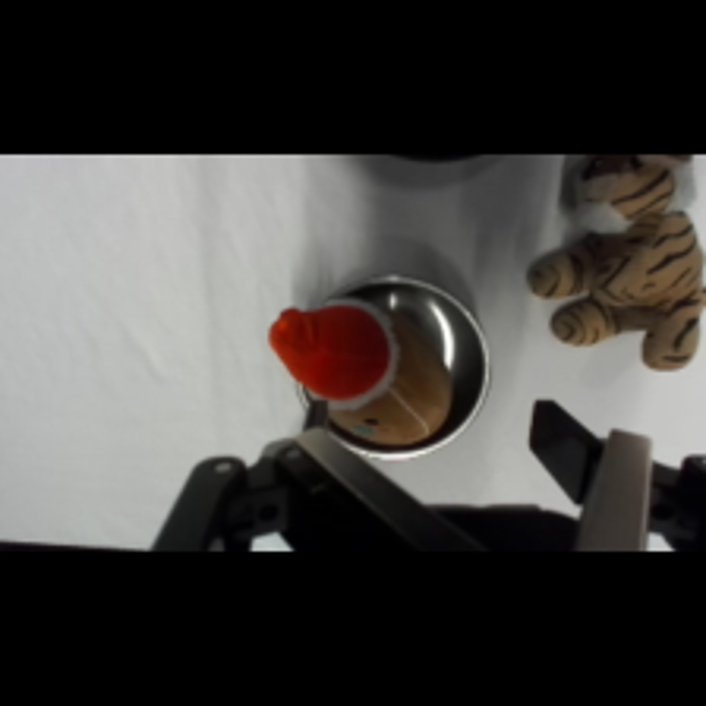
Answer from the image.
- Now find how far the surface at (445, 423) is from the surface at (499, 373). Round it.
- 7cm
- Give the depth of the surface at (61, 285) relative to the camera. Round it.
- 31cm
- Measure the straight-line distance from the surface at (496, 269) to the surface at (263, 184). Round it.
- 18cm
- Checking: how far is the surface at (190, 300) from my camera right now? Round it.
- 30cm
- The surface at (445, 423) is how far from the camera? Round it.
- 28cm
- From where this photo was taken, how far away is the surface at (111, 250)? Round it.
- 30cm
- Say the depth of the surface at (499, 373). Round it.
- 31cm
- Camera-to-surface at (263, 184) range? Round it.
- 27cm
